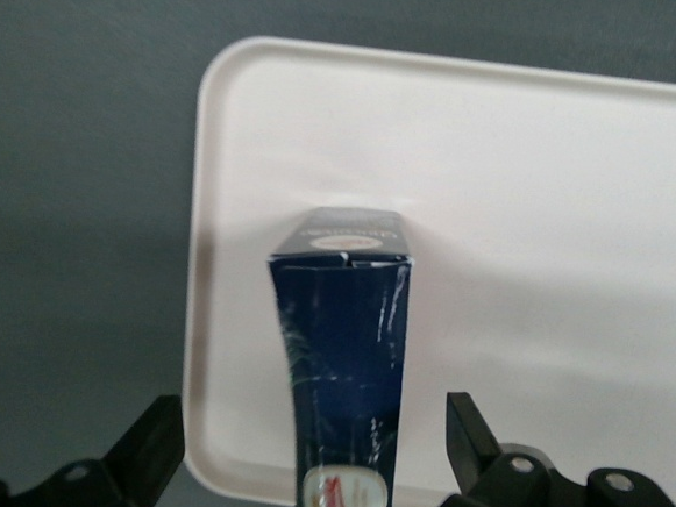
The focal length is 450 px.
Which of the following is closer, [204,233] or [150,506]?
[150,506]

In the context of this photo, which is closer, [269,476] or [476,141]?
[476,141]

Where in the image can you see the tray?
(527, 198)

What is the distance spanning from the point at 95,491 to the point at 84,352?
192mm

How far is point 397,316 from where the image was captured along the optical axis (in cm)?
12.7

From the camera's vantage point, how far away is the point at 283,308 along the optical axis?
0.124 meters

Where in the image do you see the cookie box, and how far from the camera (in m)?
[341,337], 0.124 m

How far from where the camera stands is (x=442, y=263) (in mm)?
218

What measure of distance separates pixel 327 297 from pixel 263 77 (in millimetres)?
132

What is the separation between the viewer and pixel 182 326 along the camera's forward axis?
9.96 inches

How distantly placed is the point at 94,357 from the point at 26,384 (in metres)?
0.050

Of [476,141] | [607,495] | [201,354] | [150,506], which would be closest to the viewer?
[607,495]

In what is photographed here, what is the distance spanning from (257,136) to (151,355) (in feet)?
0.460

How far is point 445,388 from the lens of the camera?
23.3 cm

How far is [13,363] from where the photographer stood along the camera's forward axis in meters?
0.269

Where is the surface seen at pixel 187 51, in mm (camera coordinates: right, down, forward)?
(-71, -96, 213)

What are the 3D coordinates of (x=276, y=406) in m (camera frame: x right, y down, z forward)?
(-0.035, 0.087, 0.256)

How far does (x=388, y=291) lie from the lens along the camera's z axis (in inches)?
4.81

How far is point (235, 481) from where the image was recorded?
10.25 inches
